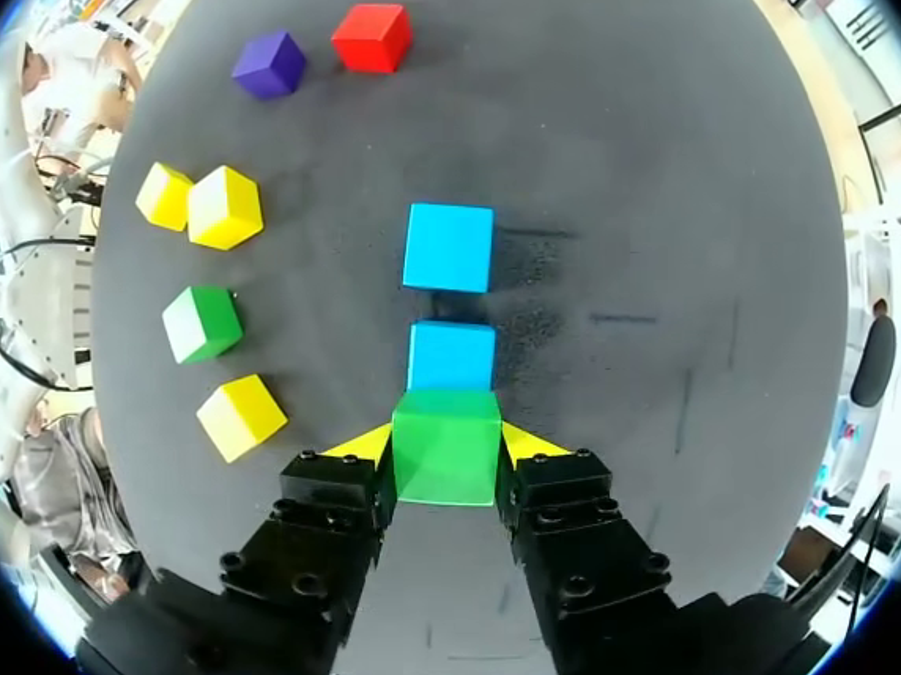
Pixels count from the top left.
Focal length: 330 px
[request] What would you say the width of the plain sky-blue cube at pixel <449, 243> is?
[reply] 2.9 cm
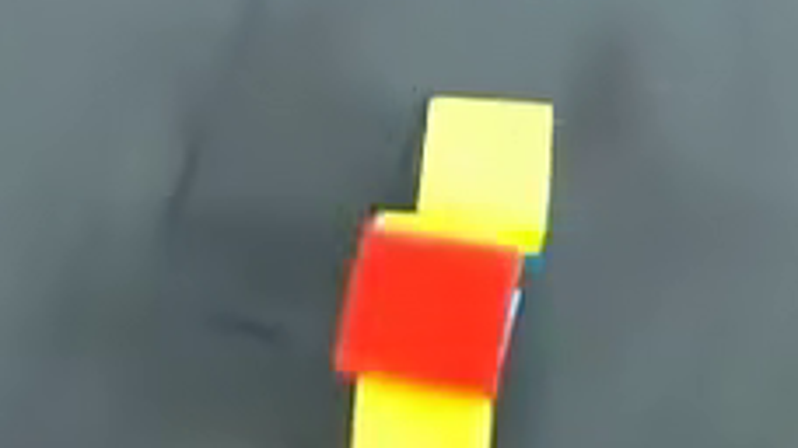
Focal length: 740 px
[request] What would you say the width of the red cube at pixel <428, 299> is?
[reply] 3.0 cm
